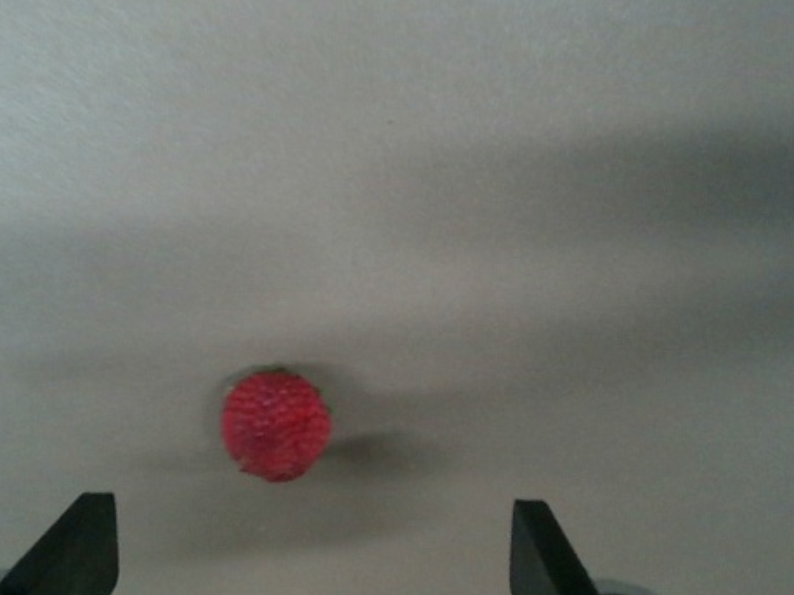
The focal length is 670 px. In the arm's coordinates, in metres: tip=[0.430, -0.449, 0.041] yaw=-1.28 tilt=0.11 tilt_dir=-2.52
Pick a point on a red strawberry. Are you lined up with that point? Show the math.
Red strawberry: at (276, 424)
Going straight down, the gripper lands at: (319, 454)
Error right in the image: about -0.010 m
Error up in the image: about 0.021 m
Image right, in the arm's axes = (cos(yaw), sin(yaw)) = (cos(-1.28), sin(-1.28)) = (0.287, -0.958)
Image up, in the arm's axes = (-sin(yaw), cos(yaw)) = (0.958, 0.287)
Move = error right * image right + error up * image up = -0.010 * (0.287, -0.958) + 0.021 * (0.958, 0.287) = (0.017, 0.016) m
Target = tip + move = (0.430, -0.449) + (0.017, 0.016) = (0.447, -0.433) m
Distance to move = sqrt(0.017^2 + 0.016^2) = 0.023 m
Lined up (within 0.02 m)? 0.023 >= 0.02, so no
